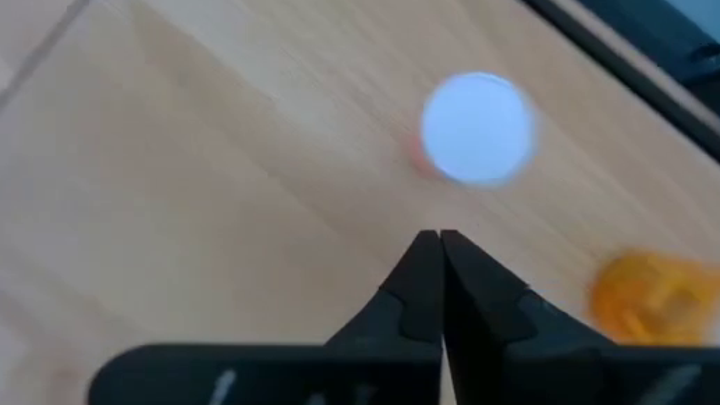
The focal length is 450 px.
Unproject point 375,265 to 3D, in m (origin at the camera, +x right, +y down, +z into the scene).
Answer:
(0.006, 0.022, 0.163)

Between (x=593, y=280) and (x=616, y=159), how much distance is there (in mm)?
46

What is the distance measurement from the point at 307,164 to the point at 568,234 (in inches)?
3.88

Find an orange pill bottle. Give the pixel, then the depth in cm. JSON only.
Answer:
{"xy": [658, 290], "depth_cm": 14.6}

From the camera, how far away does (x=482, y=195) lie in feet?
0.530

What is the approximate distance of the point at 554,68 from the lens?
15.9cm

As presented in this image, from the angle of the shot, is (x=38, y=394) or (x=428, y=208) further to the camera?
(x=38, y=394)

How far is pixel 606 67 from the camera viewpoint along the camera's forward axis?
0.583 feet

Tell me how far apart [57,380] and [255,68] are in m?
0.163

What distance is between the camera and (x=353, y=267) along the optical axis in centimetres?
16.3

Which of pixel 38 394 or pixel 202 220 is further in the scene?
pixel 38 394

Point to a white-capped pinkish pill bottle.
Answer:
(475,131)

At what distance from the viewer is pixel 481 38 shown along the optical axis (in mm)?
159

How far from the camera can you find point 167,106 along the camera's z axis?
6.31 inches

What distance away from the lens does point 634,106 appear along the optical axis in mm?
160

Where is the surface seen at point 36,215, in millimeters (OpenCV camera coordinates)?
(-110, 4, 162)

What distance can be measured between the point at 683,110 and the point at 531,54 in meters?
0.085

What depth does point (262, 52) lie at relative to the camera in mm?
159
